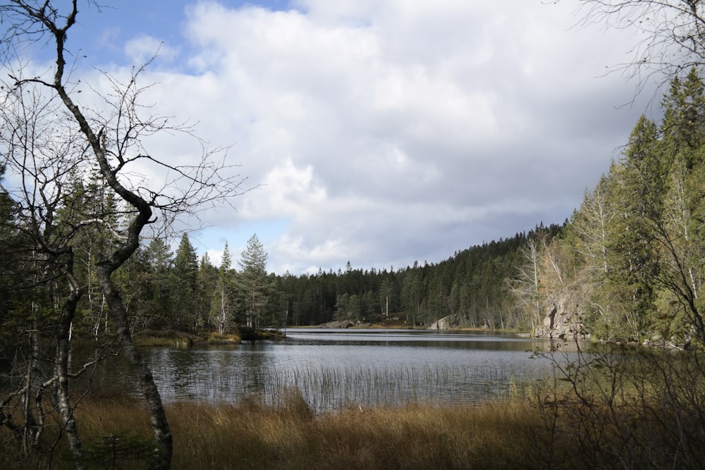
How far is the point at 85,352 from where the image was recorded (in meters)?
20.6

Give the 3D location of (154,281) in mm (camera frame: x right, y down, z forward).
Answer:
(-16820, 3944, 39344)

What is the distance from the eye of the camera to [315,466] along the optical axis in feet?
22.4

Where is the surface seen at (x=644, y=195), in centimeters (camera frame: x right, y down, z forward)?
(304, -41, 484)

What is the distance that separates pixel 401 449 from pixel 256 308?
61.4m

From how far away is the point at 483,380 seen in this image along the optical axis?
20047mm

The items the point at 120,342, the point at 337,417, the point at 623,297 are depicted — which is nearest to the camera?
the point at 120,342

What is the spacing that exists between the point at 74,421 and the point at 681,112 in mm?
7439

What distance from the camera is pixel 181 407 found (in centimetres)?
1222

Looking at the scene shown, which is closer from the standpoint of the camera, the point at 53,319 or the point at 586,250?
the point at 53,319

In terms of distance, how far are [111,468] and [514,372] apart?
20383 mm

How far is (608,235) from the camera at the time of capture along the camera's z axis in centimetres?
3781

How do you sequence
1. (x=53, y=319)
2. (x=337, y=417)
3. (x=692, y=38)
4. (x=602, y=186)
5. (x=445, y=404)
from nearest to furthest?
(x=692, y=38)
(x=53, y=319)
(x=337, y=417)
(x=445, y=404)
(x=602, y=186)

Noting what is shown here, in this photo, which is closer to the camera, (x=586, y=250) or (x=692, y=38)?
(x=692, y=38)

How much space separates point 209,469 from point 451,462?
3.56 meters

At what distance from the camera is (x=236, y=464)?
714 centimetres

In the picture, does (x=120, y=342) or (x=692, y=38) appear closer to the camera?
(x=692, y=38)

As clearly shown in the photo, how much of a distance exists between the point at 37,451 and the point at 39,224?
328cm

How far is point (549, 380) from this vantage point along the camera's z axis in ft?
57.6

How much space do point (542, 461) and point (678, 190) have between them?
29.7 metres

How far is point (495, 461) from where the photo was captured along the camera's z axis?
21.3 ft

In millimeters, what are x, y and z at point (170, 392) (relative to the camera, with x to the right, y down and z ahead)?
(-6746, 5842, 17250)

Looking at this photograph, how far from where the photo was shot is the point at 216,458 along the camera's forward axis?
7383 mm
